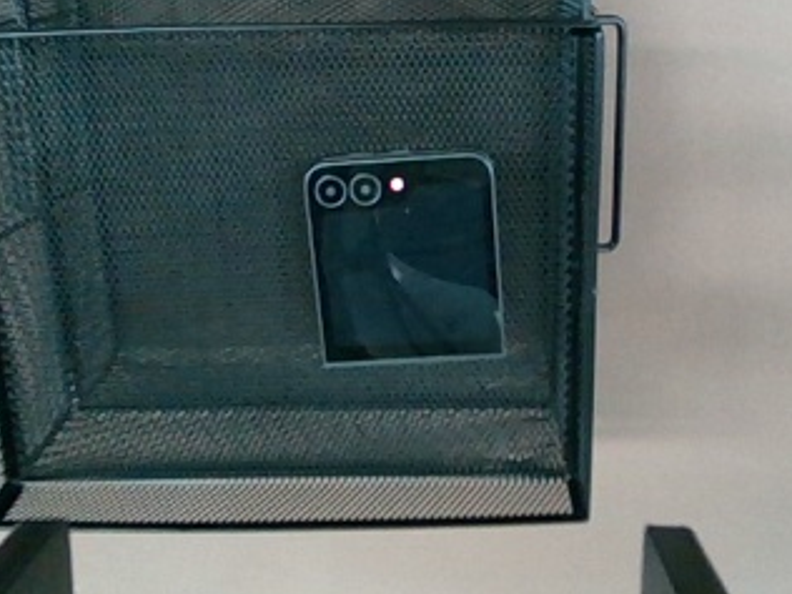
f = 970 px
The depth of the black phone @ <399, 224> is 36.9 cm.
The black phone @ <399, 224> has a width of 7.0 cm.
